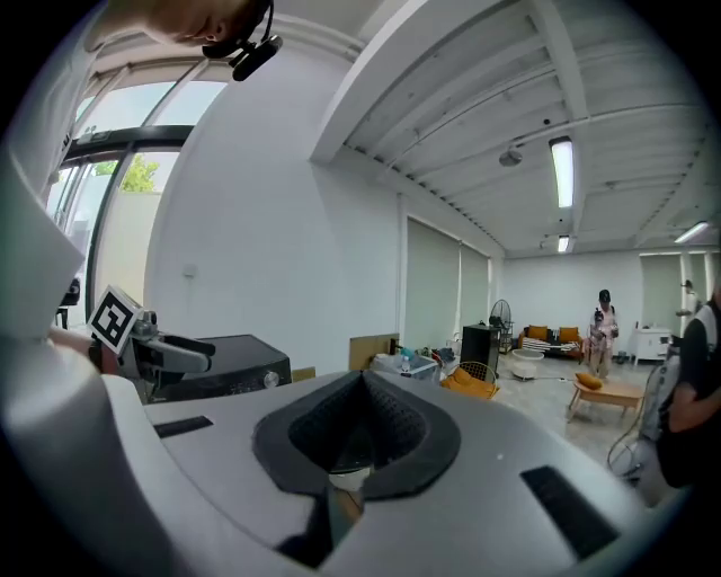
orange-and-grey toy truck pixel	No orange-and-grey toy truck visible.
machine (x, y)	220,363
